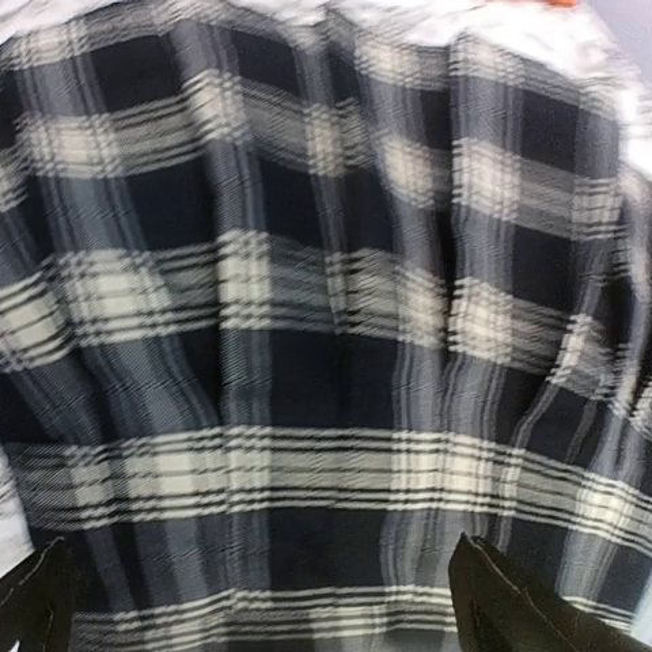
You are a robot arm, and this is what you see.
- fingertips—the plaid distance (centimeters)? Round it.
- 13 cm
